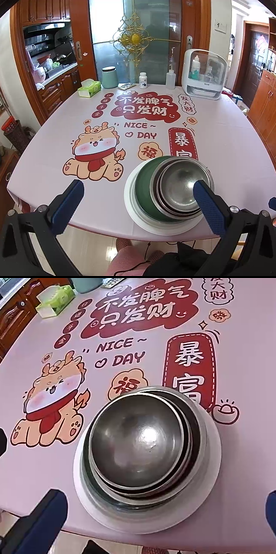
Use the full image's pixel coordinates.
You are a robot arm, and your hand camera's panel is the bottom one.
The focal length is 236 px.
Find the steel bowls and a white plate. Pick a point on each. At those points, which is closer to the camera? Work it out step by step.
Steel bowls: pixel (138, 446), depth ≈ 26.5 cm
White plate: pixel (200, 483), depth ≈ 29.3 cm
Compare the depths: 26.5 < 29.3
Closer: steel bowls
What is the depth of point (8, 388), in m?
0.573
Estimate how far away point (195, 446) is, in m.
0.263
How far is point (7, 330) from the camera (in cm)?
136.1
